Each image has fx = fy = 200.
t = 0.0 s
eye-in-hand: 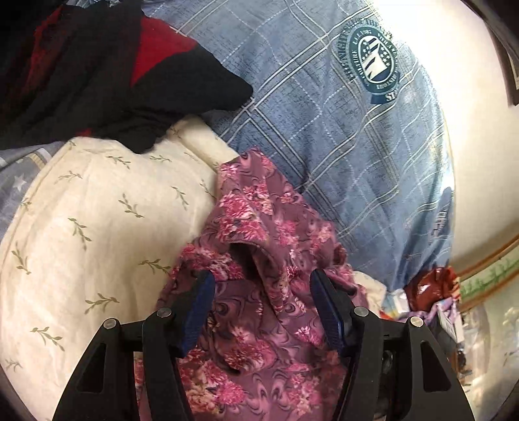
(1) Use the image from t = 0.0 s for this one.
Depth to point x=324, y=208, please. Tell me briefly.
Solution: Close to 14.9 inches.
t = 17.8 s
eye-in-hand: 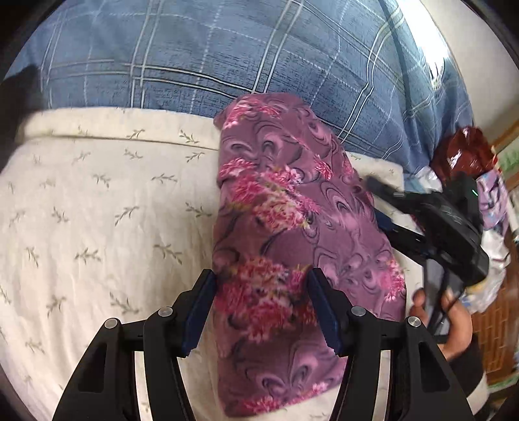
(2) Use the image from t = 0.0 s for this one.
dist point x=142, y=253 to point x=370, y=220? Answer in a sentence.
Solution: I get 15.4 inches.
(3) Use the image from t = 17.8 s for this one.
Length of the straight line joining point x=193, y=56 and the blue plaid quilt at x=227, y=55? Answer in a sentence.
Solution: I'd say 1.2 inches.
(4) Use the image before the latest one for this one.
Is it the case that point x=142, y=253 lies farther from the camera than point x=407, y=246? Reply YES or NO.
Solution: NO
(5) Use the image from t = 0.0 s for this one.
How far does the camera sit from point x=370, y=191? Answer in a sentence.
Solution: I'd say 13.1 inches.
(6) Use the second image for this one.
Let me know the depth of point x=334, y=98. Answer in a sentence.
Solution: It's about 7.9 inches away.
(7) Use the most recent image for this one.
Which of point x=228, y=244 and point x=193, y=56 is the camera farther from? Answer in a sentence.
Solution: Point x=193, y=56, it's more distant.
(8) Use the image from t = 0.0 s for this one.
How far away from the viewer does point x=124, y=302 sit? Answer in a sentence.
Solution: It's about 5.2 inches away.
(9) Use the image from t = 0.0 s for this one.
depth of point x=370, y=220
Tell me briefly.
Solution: Close to 14.4 inches.
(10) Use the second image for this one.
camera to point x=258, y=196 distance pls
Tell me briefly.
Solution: About 4.7 inches.
